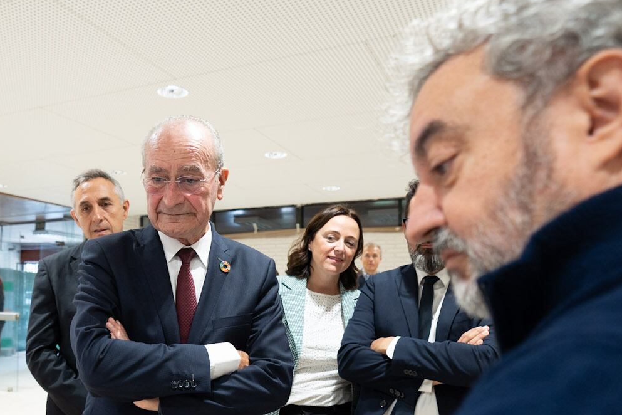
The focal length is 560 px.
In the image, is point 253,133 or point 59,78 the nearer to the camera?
point 59,78

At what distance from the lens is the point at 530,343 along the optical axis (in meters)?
0.45

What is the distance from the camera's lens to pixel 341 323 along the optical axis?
2.29 meters

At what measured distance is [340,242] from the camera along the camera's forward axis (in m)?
2.30

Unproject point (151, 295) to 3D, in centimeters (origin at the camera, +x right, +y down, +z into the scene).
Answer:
(-40, 22, 133)

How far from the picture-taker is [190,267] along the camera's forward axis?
144 centimetres

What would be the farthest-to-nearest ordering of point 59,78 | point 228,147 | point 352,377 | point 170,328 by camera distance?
point 228,147
point 59,78
point 352,377
point 170,328

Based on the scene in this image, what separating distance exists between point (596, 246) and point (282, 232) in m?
8.70

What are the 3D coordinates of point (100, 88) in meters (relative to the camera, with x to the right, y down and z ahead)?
(-1.52, -0.84, 3.91)

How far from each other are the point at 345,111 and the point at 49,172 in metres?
3.54

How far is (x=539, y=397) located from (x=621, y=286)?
0.14 meters

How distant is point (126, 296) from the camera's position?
4.34 ft

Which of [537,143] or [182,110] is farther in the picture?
[182,110]

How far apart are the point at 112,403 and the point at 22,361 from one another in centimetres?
626

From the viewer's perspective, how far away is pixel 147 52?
136 inches

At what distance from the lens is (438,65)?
0.74m

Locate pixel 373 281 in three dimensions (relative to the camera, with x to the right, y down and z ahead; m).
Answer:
(0.22, 0.29, 2.18)

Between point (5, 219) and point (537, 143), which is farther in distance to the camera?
point (5, 219)

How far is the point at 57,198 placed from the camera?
7.50 metres

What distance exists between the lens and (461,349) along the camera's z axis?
5.87 feet

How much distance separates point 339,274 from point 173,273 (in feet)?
3.60

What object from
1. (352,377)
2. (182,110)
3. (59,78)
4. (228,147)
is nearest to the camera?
(352,377)

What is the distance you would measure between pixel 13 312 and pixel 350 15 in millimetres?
4989
